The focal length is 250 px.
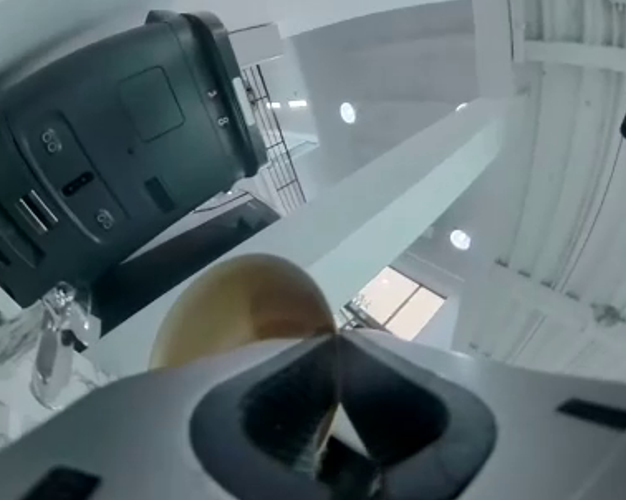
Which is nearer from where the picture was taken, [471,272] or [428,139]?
[428,139]

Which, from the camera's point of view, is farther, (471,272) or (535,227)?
(471,272)

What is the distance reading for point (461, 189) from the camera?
0.842 metres

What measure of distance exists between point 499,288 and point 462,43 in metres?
3.296

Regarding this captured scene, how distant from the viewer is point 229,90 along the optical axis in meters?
0.529

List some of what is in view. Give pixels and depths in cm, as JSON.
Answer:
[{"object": "bowl", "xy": [245, 302], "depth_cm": 14.6}]

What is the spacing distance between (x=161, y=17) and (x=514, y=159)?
197.0 centimetres

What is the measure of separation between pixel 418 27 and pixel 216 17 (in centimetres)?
403.7

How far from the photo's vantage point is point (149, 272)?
2.925 ft

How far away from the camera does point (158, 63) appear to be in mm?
432

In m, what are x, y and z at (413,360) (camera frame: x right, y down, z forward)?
(0.033, 0.038, 0.080)

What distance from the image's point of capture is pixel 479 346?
2.949m

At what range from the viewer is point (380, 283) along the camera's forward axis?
666.6 cm

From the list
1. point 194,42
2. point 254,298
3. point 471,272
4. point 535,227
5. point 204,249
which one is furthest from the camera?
point 471,272

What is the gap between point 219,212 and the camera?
3.538 ft

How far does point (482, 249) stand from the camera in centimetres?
193.0

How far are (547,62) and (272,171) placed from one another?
18.964ft

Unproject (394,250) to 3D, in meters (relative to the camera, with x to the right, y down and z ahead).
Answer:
(0.242, 0.006, 0.719)
